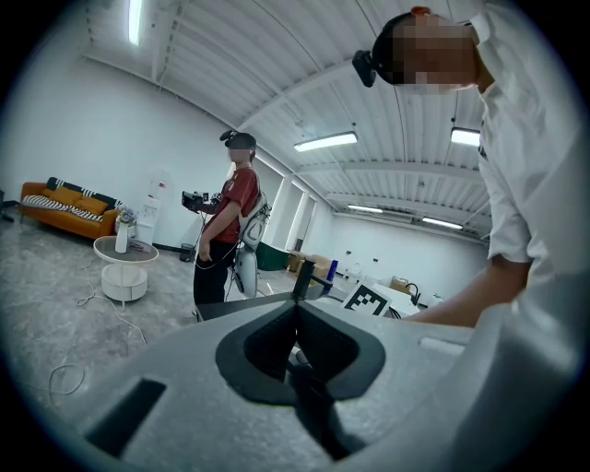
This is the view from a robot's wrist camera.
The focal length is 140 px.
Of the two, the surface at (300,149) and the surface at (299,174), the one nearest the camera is the surface at (300,149).
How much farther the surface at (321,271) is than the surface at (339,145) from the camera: 1.06 m.
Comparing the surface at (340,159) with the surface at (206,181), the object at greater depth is the surface at (340,159).
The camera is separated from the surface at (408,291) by 3.03 m.
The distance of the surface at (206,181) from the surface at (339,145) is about 2.76 m.
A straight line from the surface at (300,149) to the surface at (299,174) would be 1.43 m long.
